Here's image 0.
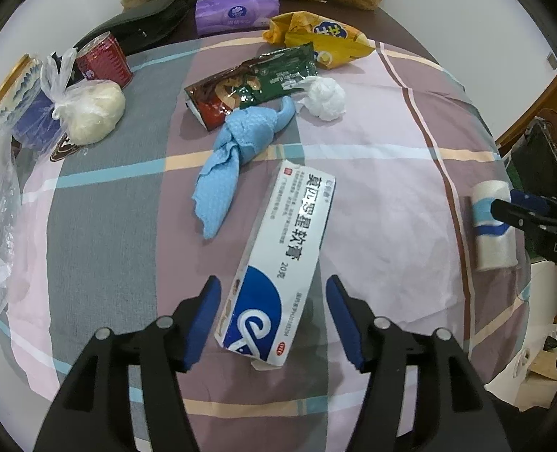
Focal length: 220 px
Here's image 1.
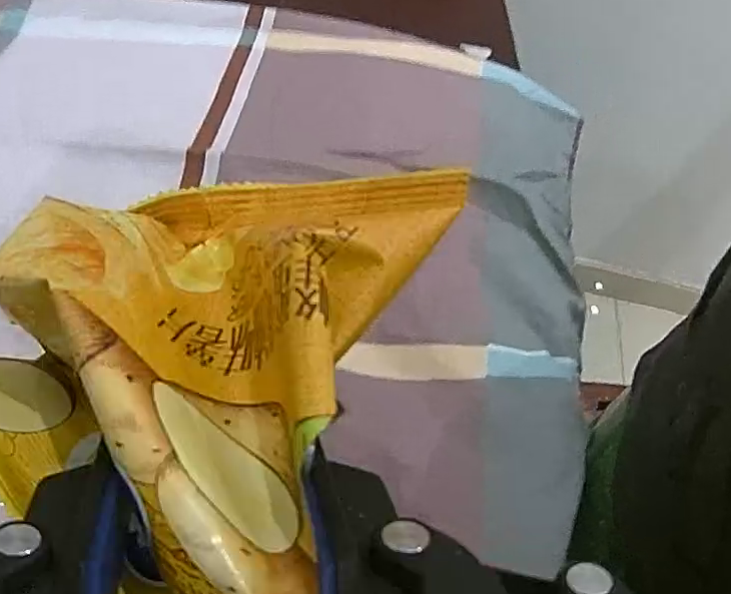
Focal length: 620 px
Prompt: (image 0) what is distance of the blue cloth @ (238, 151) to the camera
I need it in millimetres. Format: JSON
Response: {"result_mm": 154}

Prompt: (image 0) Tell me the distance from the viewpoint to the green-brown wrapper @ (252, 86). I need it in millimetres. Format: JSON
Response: {"result_mm": 182}

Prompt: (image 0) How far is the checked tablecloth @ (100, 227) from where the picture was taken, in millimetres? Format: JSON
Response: {"result_mm": 155}

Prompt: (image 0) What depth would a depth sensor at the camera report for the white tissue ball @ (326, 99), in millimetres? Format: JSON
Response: {"result_mm": 171}

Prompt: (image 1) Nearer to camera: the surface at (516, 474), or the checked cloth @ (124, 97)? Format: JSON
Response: {"result": "surface at (516, 474)"}

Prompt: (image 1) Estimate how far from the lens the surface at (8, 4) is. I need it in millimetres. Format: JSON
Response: {"result_mm": 335}

